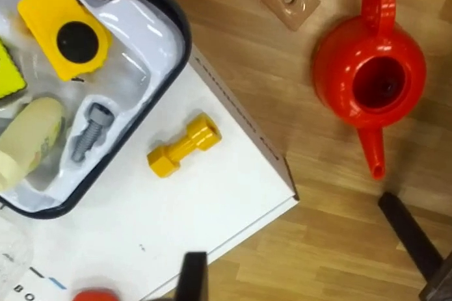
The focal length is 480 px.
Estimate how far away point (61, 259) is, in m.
0.504
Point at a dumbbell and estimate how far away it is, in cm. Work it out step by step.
Location: (202, 136)
Endpoints: (152, 170), (214, 124)
Apparent span = √((214 − 152)² + (170 − 124)²) = 77 px
Physical span ≈ 7.1 cm
Distance from the camera = focal length × physical span ÷ apparent span = 480 × 7.1 ÷ 77 = 44.3 cm
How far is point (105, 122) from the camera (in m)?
0.387
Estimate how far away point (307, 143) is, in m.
0.575
